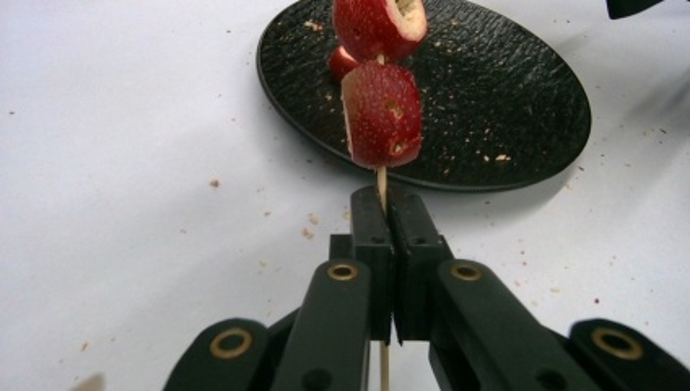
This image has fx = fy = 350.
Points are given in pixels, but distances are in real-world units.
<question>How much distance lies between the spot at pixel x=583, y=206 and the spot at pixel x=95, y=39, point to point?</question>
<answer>It comes to 32.2 cm.</answer>
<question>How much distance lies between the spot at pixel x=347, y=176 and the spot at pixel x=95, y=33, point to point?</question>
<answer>It comes to 20.7 cm.</answer>
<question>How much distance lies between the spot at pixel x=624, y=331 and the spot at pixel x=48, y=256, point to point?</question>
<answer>It comes to 18.8 cm.</answer>
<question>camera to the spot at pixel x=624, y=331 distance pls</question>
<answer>Depth: 5.7 cm.</answer>
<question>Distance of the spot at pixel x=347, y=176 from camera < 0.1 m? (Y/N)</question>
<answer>N</answer>
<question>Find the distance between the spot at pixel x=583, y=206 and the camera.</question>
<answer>19.3 cm, roughly.</answer>
